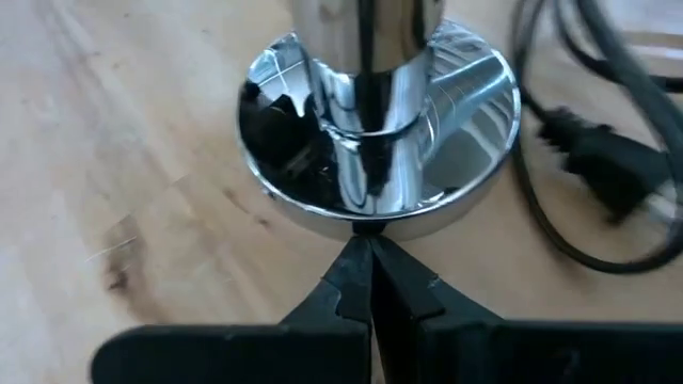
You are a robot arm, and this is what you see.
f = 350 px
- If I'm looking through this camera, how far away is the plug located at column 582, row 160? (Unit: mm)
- 108 millimeters
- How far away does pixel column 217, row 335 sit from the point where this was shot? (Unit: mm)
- 35 millimeters
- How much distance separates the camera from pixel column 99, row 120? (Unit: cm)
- 15.5 centimeters
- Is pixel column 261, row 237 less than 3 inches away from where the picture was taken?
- no
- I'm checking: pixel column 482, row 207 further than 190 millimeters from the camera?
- no
